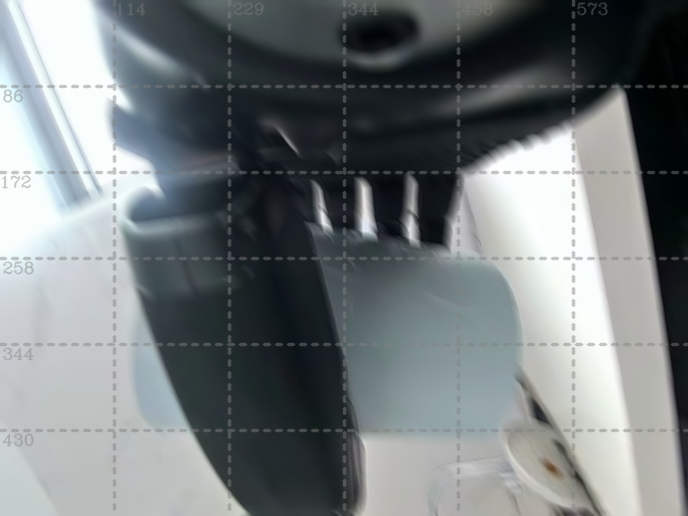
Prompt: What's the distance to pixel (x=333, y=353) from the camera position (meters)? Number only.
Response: 0.071

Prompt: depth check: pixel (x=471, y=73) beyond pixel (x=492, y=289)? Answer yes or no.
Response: no

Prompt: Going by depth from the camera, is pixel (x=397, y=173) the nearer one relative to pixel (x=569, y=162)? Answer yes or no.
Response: yes

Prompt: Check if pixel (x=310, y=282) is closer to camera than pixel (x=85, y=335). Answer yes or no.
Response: yes

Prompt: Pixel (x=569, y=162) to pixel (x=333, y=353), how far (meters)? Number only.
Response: 0.248

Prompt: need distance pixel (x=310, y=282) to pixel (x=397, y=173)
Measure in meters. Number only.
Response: 0.039

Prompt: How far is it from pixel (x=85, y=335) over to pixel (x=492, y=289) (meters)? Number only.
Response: 1.076

